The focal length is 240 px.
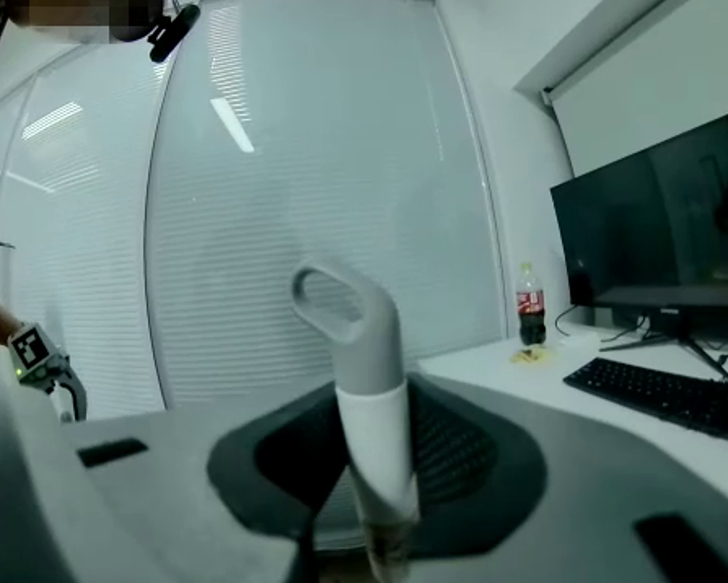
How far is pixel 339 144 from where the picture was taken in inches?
26.92

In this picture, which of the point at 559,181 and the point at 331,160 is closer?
the point at 331,160

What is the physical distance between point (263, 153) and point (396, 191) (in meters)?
0.431

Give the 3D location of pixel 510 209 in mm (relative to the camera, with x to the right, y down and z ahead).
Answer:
(513, -280, 738)

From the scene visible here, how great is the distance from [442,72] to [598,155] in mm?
686

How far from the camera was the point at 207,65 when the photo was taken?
603 millimetres

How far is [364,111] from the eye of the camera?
26.94 inches

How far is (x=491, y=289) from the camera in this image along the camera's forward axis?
766 millimetres

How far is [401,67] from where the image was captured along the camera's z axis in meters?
0.686

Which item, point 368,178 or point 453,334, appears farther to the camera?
point 453,334

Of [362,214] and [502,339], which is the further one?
[502,339]

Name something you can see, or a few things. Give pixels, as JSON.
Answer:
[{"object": "white broom handle", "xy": [360, 376]}]

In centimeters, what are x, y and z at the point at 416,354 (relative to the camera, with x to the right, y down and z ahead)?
(15.9, 19.7, 75.2)

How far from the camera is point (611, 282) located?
446 millimetres

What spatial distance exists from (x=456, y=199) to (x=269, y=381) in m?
0.815

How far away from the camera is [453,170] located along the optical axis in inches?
28.74

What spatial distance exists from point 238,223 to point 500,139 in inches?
37.54

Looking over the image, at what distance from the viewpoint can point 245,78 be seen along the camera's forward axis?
0.627 m
